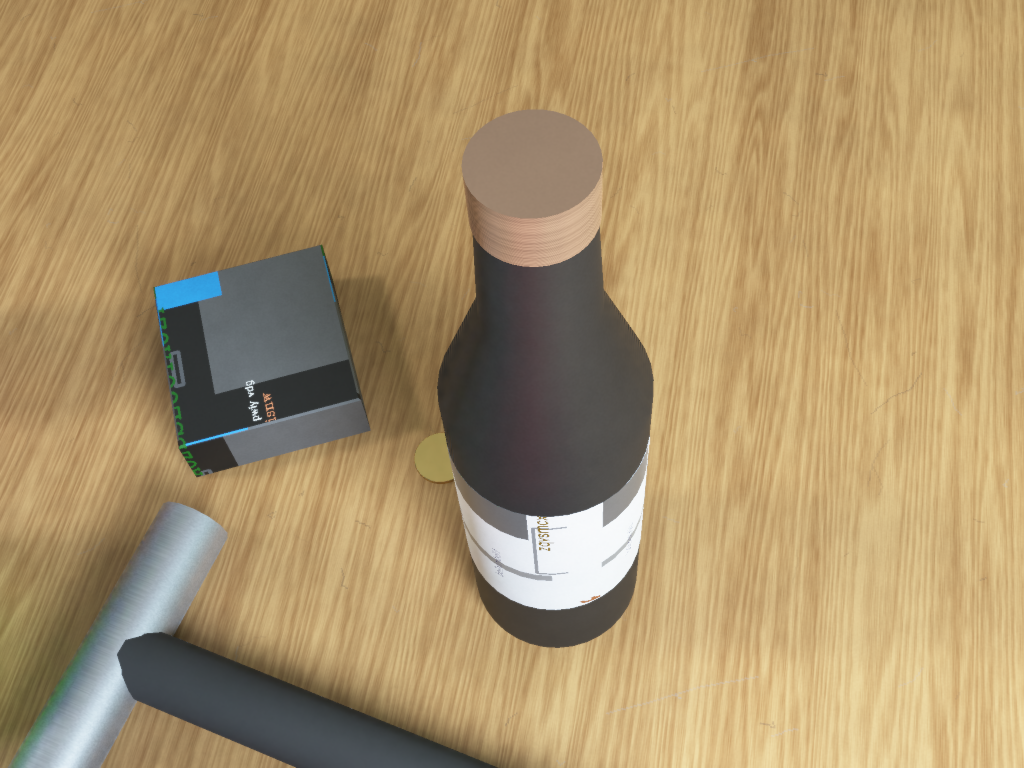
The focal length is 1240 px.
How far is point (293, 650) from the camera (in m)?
0.45
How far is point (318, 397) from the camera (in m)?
0.47
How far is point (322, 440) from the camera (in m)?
0.49
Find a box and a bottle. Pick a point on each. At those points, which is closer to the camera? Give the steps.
Box: pixel (258, 361), depth ≈ 48.4 cm
Bottle: pixel (545, 389), depth ≈ 30.8 cm
Depths: 30.8 < 48.4
Answer: bottle
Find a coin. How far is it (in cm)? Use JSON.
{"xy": [434, 460], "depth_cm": 48.6}
